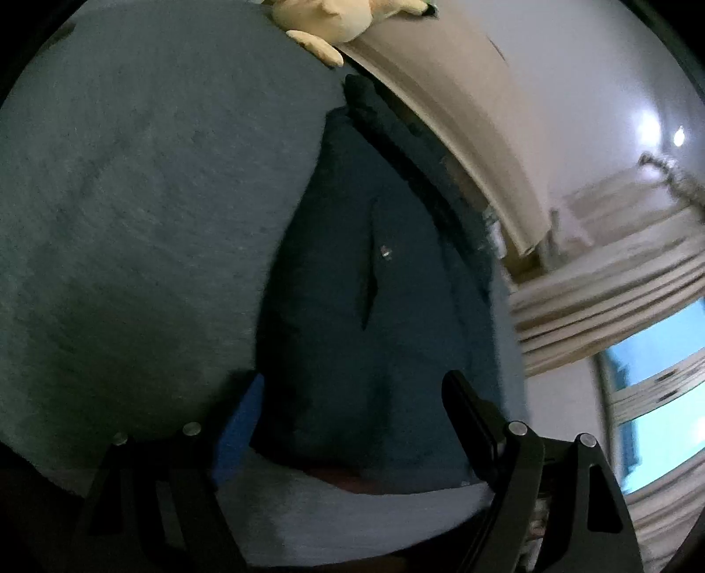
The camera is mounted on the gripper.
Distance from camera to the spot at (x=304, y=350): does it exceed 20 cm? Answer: no
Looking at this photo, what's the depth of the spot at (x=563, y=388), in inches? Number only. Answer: 43.4
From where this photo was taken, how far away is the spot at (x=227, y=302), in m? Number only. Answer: 0.120
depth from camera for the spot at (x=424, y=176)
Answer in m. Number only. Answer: 0.333
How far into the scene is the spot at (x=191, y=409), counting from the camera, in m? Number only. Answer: 0.091
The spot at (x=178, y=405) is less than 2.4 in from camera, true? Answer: no
